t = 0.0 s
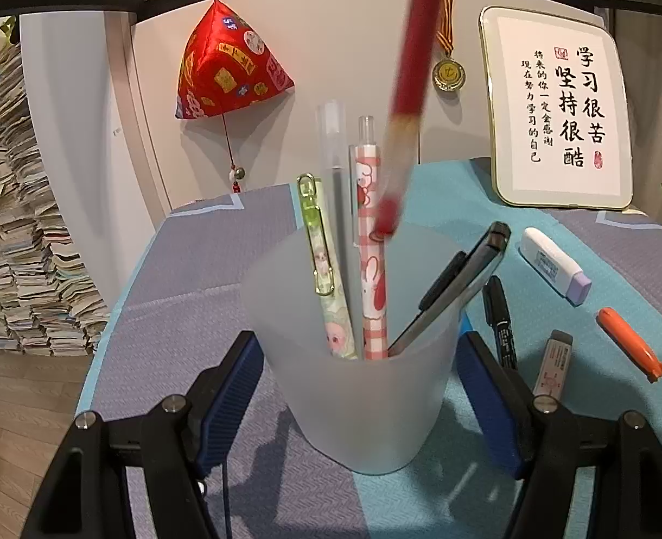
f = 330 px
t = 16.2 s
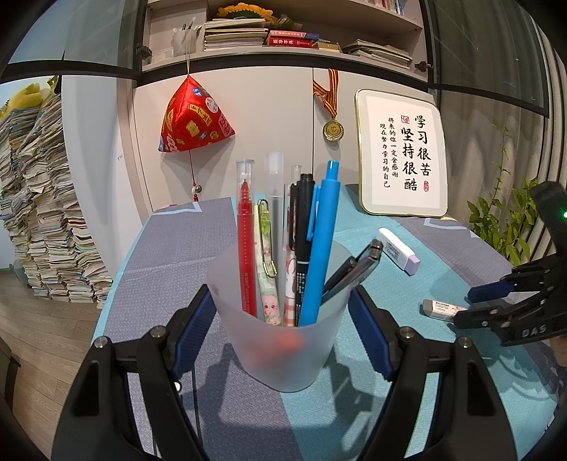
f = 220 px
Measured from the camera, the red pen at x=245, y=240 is 117 millimetres away.
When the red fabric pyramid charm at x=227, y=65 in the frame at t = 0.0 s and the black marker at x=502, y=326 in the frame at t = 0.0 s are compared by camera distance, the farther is the red fabric pyramid charm.
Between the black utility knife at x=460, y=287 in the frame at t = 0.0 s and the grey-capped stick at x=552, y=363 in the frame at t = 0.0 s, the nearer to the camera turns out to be the black utility knife.
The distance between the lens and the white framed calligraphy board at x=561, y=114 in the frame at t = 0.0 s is 270 millimetres.
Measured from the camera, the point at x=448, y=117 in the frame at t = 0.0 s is 570 millimetres away.
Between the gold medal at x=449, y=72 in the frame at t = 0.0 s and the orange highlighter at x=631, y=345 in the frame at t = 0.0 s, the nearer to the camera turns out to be the orange highlighter.
